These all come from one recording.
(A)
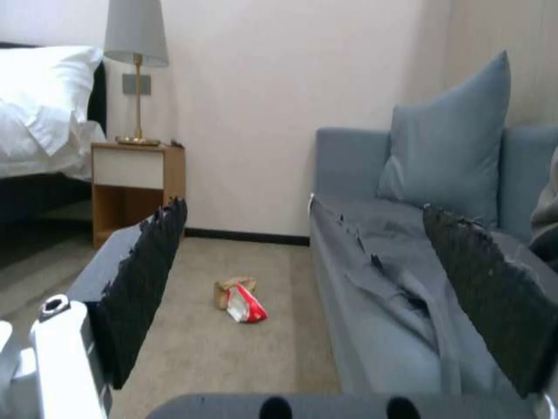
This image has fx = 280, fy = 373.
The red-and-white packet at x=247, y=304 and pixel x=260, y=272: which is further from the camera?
Pixel x=260, y=272.

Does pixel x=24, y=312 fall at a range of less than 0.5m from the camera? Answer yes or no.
No.

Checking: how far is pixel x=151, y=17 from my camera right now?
About 1.47m.

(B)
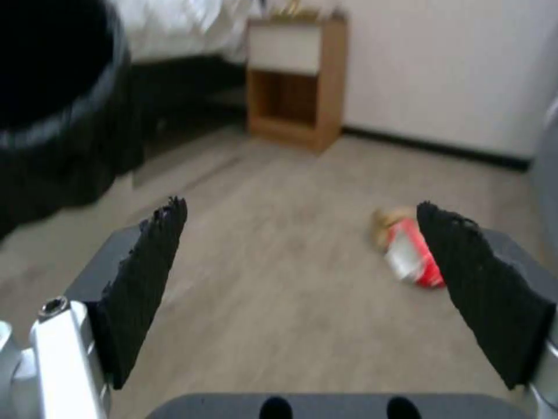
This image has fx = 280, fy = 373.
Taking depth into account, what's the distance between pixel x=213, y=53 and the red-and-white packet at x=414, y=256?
About 1.05m.

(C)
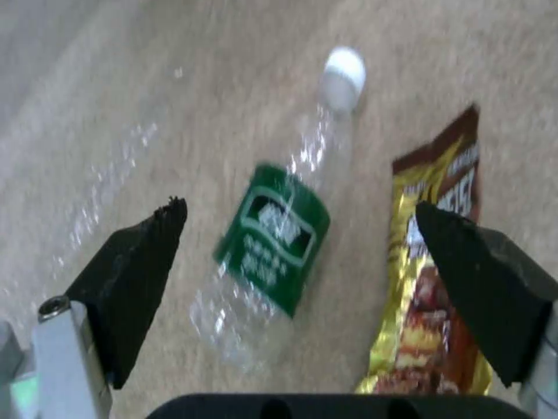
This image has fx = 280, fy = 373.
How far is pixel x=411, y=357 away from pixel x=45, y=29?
About 0.56m.

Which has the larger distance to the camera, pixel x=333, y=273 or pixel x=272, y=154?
Pixel x=272, y=154.

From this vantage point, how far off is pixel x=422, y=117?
About 0.23m.

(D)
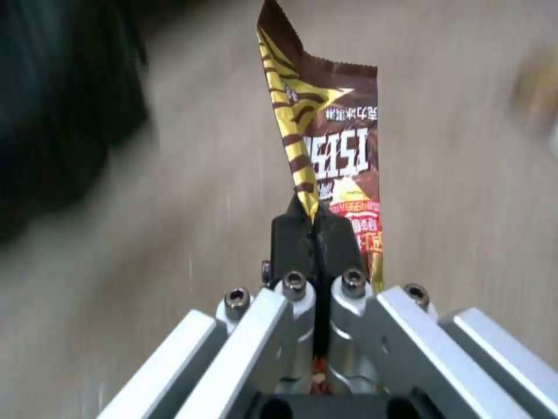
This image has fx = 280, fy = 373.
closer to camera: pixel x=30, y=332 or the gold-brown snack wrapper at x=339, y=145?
The gold-brown snack wrapper at x=339, y=145.

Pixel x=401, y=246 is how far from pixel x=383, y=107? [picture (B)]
About 0.87m.

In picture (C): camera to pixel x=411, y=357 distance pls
About 0.16m.

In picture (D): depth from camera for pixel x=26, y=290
About 0.49m.

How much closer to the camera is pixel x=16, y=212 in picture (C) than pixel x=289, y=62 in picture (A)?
1.42m.

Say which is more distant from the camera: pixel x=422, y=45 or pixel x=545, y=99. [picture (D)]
Pixel x=422, y=45.

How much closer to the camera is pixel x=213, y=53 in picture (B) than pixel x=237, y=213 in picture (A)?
0.61m.

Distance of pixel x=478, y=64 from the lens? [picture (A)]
About 1.43m.

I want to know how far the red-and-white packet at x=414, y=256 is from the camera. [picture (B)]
About 0.69m.

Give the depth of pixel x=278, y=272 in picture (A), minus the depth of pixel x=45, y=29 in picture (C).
1.06m.

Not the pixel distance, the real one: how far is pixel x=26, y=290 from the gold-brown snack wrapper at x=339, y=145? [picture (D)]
About 0.59m.

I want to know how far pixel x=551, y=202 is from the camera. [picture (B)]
About 0.75m.

